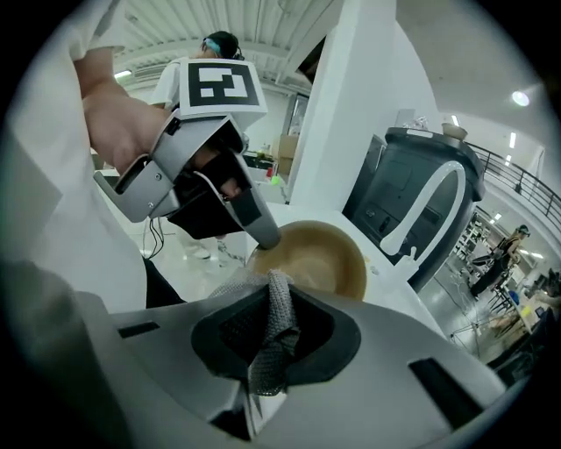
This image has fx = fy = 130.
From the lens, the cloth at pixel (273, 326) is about 0.07 meters away.
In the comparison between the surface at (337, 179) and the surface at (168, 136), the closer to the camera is the surface at (168, 136).
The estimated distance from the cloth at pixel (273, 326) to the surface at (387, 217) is 0.73 meters.
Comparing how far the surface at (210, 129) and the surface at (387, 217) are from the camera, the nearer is the surface at (210, 129).
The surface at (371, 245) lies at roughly 0.46 meters from the camera.
